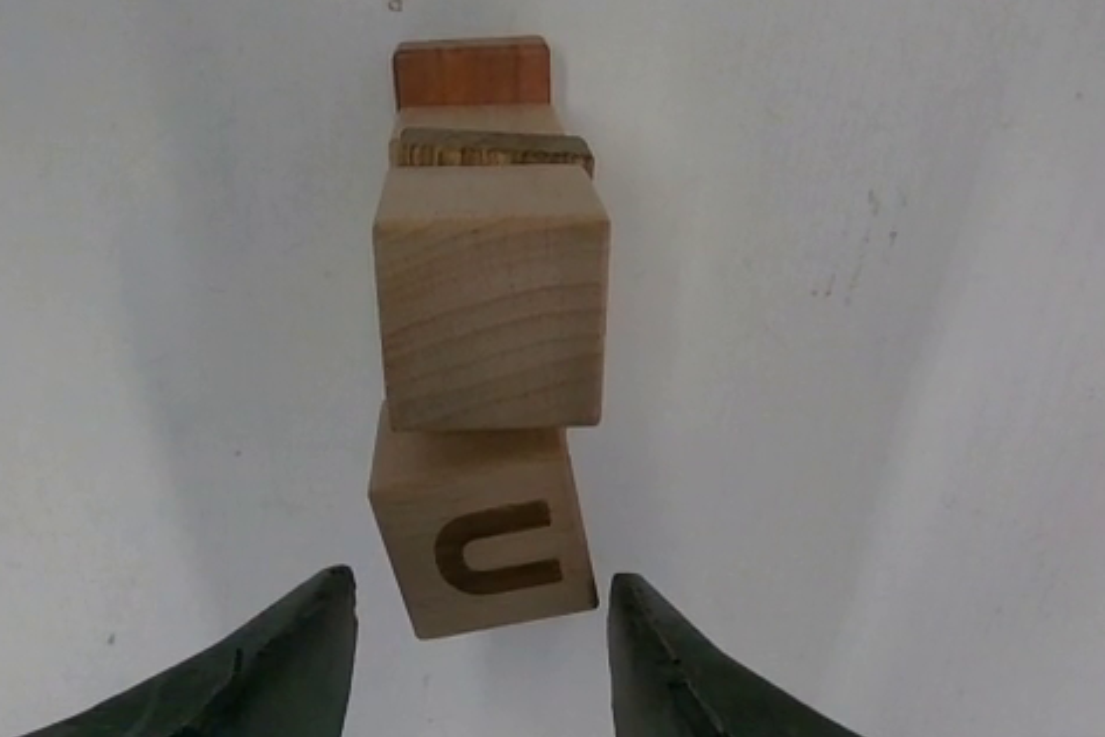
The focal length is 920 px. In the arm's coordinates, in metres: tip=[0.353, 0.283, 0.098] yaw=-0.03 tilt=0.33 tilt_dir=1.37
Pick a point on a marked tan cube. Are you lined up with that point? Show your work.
Marked tan cube: at (476, 508)
Going straight down, the gripper lands at: (480, 588)
Offset right in the picture: about 0.000 m
Offset up in the picture: about 0.022 m
Picture right, in the arm's axes = (cos(yaw), sin(yaw)) = (cos(-0.03), sin(-0.03)) = (1.000, -0.030)
Picture up, in the arm's axes = (-sin(yaw), cos(yaw)) = (0.030, 1.000)
Move = offset right * picture right + offset up * picture up = 0.000 * (1.000, -0.030) + 0.022 * (0.030, 1.000) = (0.001, 0.022) m
New position = tip + move = (0.353, 0.283) + (0.001, 0.022) = (0.354, 0.305) m
Distance to move = sqrt(0.001^2 + 0.022^2) = 0.022 m
Lined up (within 0.02 m)? 0.022 >= 0.02, so no
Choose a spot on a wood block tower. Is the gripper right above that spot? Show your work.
Wood block tower: at (490, 223)
Going straight down, the gripper lands at: (480, 588)
Offset right in the picture: about 0.003 m
Offset up in the picture: about 0.061 m
Picture right, in the arm's axes = (cos(yaw), sin(yaw)) = (cos(-0.03), sin(-0.03)) = (1.000, -0.030)
Picture up, in the arm's axes = (-sin(yaw), cos(yaw)) = (0.030, 1.000)
Move = offset right * picture right + offset up * picture up = 0.003 * (1.000, -0.030) + 0.061 * (0.030, 1.000) = (0.005, 0.061) m
New position = tip + move = (0.353, 0.283) + (0.005, 0.061) = (0.358, 0.344) m
Distance to move = sqrt(0.005^2 + 0.061^2) = 0.061 m
Lined up (within 0.02 m)? 0.061 >= 0.02, so no
